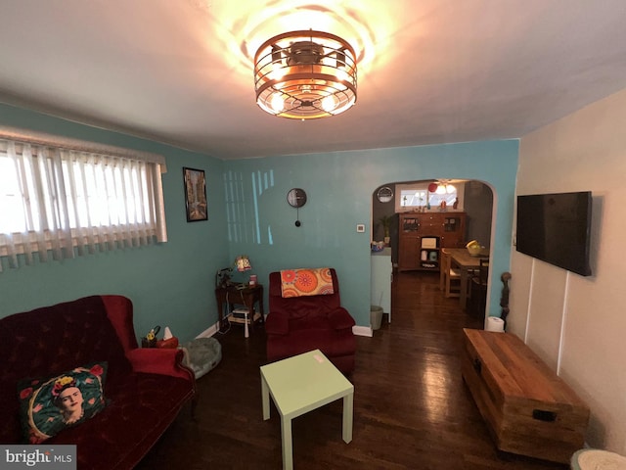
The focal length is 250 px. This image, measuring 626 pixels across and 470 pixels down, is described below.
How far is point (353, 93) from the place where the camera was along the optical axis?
98 centimetres

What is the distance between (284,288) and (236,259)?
98 centimetres

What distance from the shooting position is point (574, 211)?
164 centimetres

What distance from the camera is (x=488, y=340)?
7.18 feet

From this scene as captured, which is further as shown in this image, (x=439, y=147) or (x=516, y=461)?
(x=439, y=147)

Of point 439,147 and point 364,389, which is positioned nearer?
point 364,389

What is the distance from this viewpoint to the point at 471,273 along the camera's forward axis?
4031mm

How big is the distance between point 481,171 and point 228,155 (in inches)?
117

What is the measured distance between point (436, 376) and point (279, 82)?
280 cm

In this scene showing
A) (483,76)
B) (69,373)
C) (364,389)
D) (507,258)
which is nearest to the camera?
(483,76)

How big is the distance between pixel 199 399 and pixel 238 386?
335 millimetres

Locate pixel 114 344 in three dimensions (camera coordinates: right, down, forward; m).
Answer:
(-1.48, 0.81, 1.88)

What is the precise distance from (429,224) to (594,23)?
5.28m

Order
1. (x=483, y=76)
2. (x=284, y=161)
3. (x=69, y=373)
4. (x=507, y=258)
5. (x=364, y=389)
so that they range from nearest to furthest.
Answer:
(x=483, y=76) < (x=69, y=373) < (x=364, y=389) < (x=507, y=258) < (x=284, y=161)

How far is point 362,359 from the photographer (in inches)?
108

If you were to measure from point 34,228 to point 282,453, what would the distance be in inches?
86.7

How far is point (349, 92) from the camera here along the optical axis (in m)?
1.14

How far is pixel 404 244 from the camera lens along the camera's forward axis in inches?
239

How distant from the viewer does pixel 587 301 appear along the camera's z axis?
1.67 meters

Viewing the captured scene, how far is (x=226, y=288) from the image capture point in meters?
3.29

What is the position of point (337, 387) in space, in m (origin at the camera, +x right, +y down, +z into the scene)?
(0.17, 1.04, 1.73)

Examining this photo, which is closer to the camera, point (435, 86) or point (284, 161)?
point (435, 86)

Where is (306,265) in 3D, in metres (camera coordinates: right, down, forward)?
(-0.09, 0.42, 3.45)
